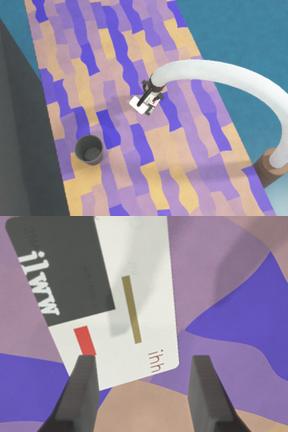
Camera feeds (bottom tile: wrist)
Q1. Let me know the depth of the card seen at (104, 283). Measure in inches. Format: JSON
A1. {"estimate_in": 3.9}

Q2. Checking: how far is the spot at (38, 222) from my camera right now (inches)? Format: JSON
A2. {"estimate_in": 3.2}

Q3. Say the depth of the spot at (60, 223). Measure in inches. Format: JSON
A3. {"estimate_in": 3.3}

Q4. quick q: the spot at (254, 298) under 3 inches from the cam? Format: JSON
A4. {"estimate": false}

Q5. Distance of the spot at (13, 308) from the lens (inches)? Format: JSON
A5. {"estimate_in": 3.8}

